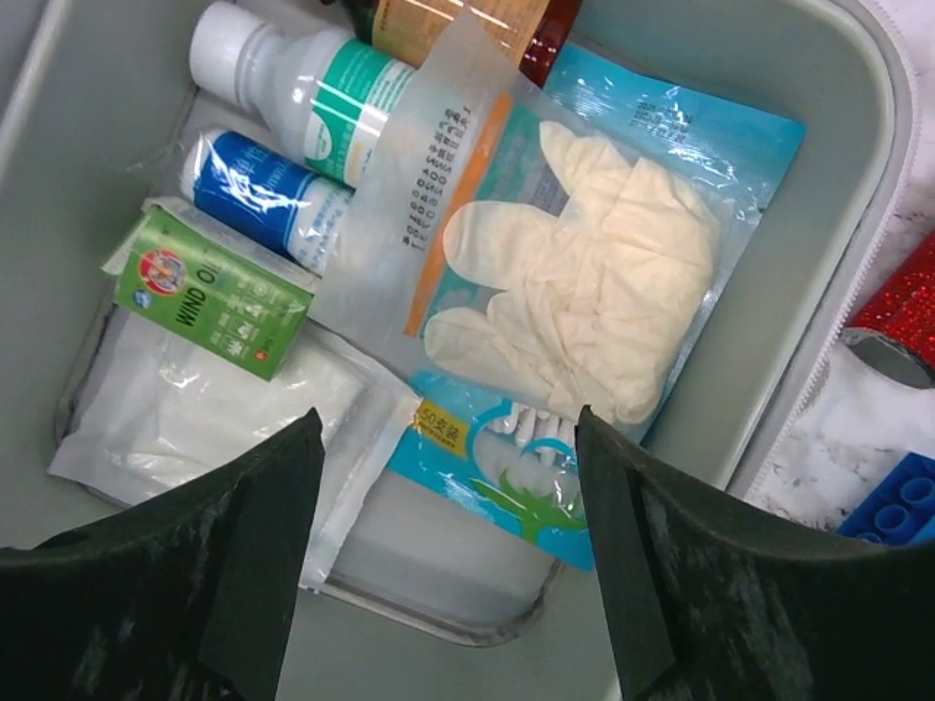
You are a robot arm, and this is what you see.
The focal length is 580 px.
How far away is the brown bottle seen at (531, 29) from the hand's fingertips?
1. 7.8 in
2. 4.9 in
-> 2
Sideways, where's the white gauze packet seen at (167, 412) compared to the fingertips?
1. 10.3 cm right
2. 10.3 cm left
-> 2
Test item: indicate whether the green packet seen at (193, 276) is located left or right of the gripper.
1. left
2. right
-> 1
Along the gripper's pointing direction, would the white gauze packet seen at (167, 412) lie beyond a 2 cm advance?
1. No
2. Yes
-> 2
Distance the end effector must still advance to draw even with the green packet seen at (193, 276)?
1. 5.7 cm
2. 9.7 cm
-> 1
